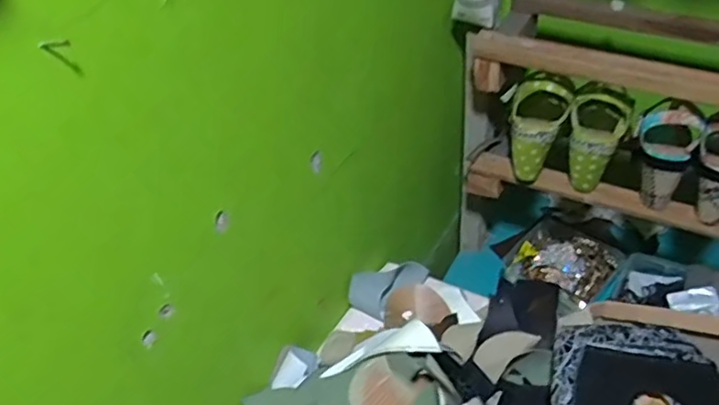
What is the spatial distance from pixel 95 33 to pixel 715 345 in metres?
0.68

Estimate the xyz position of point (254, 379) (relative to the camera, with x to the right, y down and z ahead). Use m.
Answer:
(-0.119, 0.203, 0.736)

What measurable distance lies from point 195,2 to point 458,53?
59.0 cm

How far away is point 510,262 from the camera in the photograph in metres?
1.07

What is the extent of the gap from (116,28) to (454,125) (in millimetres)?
718

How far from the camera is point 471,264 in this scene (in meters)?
1.18

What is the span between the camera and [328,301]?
0.83 metres

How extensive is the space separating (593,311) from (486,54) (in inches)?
14.32

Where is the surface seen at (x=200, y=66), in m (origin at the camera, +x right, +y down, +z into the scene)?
(-0.123, -0.106, 0.519)

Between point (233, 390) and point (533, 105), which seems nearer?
point (233, 390)

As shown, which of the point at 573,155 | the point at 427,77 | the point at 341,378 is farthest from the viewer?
the point at 427,77

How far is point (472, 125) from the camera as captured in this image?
103.1 centimetres

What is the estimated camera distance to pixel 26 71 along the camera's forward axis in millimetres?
386

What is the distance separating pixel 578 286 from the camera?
1.01 metres

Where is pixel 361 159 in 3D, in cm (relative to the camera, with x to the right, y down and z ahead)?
(0.4, -5.3, 80.8)

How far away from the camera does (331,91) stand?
0.74m

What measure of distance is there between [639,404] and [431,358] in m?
0.22

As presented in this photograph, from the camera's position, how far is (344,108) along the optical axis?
30.25 inches

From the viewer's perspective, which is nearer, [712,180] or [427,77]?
[712,180]

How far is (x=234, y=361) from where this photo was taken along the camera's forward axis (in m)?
0.66

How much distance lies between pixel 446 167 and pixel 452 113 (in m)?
0.10

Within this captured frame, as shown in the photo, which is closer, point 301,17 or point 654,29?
point 301,17

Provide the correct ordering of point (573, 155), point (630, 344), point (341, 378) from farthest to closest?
point (573, 155) → point (341, 378) → point (630, 344)
